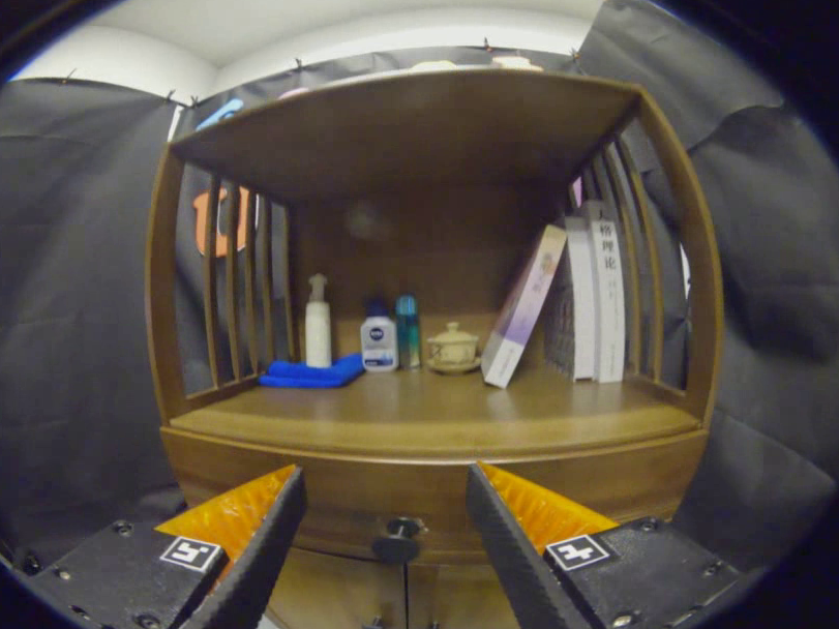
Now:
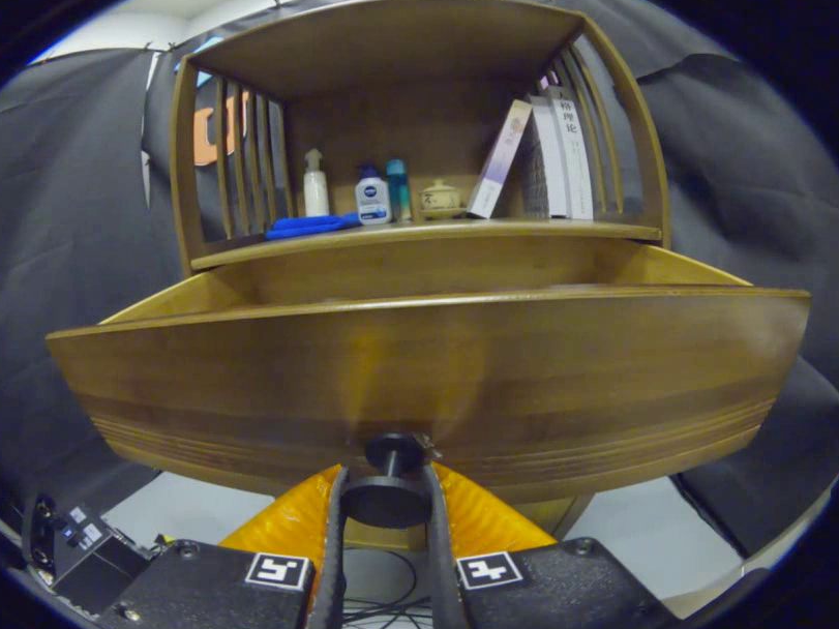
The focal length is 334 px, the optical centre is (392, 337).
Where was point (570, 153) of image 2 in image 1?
[606, 298]
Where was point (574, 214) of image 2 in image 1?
[602, 377]
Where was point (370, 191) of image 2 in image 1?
[377, 334]
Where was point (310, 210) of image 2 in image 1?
[311, 350]
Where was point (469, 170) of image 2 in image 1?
[487, 307]
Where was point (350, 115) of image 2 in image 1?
[359, 230]
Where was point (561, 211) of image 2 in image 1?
[588, 373]
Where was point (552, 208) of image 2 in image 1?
[578, 369]
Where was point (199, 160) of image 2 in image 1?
[209, 252]
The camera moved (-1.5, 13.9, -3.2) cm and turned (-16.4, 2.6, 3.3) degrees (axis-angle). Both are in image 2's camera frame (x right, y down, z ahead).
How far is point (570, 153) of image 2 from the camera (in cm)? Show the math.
Match in image 1: (606, 298)
Lens distortion: too large to triangulate
Depth by eye ≈ 35.4 cm
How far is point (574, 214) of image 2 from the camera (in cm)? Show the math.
Match in image 1: (602, 377)
Lens distortion: too large to triangulate
Depth by eye ≈ 39.9 cm
